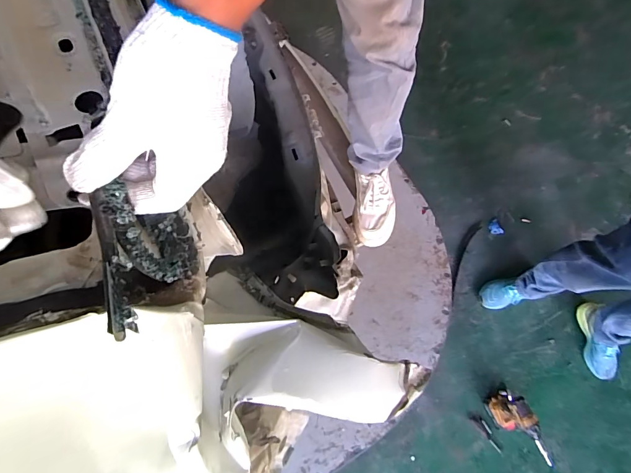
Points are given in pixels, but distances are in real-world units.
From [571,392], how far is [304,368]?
1.55 meters

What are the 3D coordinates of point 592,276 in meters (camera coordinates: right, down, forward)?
(0.757, 0.110, 1.022)

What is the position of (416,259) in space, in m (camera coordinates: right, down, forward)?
(0.401, 0.093, 1.494)

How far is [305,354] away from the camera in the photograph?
13.66 inches

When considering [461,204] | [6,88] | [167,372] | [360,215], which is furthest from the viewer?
[461,204]

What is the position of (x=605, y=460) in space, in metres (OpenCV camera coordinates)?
(1.020, 0.786, 1.314)

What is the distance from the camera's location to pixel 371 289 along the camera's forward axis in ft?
4.60

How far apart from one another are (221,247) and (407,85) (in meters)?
0.49

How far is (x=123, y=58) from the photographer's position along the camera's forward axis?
217 millimetres

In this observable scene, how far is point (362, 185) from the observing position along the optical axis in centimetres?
90.6

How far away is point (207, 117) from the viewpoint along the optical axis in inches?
9.43

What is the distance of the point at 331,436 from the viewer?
121.6 centimetres

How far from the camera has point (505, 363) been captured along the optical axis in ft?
4.88

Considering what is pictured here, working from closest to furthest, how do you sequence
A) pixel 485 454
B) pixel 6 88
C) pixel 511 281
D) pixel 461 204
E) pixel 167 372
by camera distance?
pixel 167 372
pixel 6 88
pixel 485 454
pixel 511 281
pixel 461 204

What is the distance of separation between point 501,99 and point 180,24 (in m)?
2.08

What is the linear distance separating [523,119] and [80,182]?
203.0cm

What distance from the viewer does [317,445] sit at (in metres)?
1.20

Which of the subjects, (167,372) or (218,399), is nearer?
(167,372)

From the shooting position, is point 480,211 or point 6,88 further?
point 480,211

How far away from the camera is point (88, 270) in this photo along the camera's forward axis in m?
0.28

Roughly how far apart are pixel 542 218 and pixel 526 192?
0.463ft

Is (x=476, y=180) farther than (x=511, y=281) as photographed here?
Yes

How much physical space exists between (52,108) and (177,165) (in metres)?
0.19
